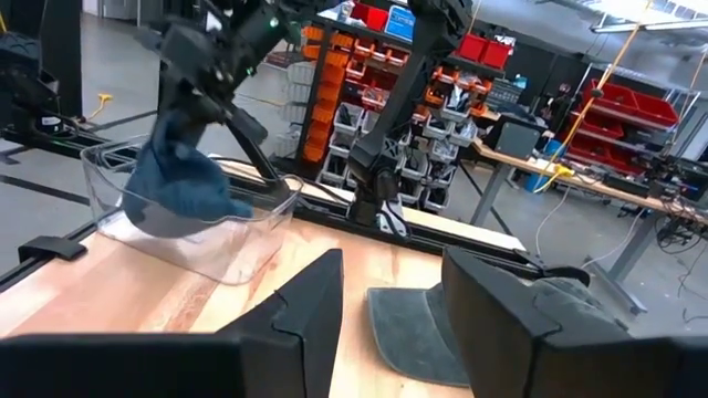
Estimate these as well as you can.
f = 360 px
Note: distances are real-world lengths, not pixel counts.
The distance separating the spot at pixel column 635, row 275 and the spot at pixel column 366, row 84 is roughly 2.68 m.
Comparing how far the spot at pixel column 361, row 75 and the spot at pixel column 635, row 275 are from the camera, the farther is the spot at pixel column 635, row 275.
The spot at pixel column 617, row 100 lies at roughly 3.93 m from the camera.
